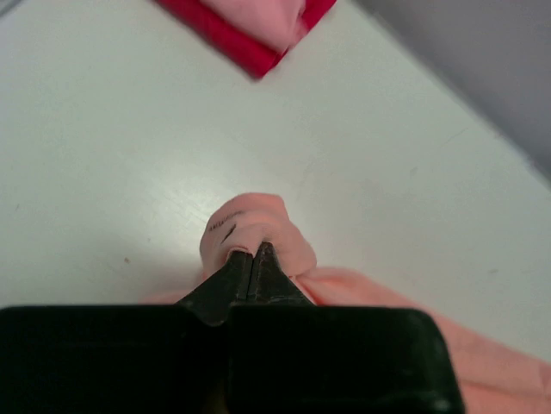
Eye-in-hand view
What's the length of the vector from point (327, 208) to point (184, 235)? Use cm. Just the number.
Answer:
19.4
distance from camera to point (458, 119)? Use cm. Just the number.
Answer:
59.3
Give me the depth of point (164, 302). Use cm. Just the number.
Answer:
36.4
dist point (521, 31) to point (164, 302)? Use cm. Just the number.
Answer:
58.6
